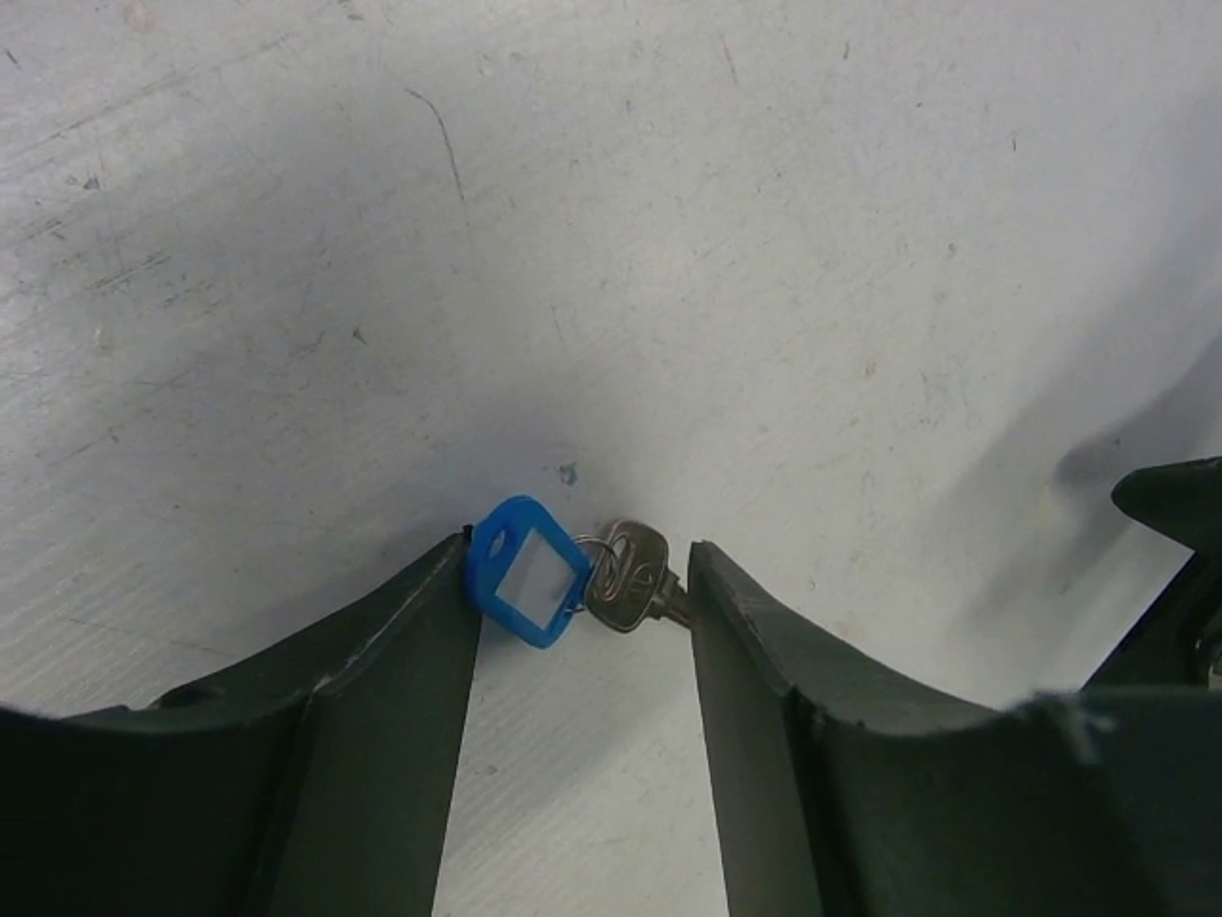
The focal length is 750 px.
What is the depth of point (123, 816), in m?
0.048
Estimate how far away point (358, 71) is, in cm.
12.7
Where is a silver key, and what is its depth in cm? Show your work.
Pixel: (634, 587)
Endpoints: (627, 519), (638, 626)
Size in the image = sqrt((638 - 627)^2 + (626 - 519)^2) = 108 px
True size: about 2.6 cm
Distance from the camera = focal length * true size / size in the image = 750 * 2.6 / 108 = 18.1 cm
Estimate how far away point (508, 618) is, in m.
0.148
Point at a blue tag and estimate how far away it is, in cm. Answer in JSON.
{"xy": [499, 539], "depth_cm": 14.9}
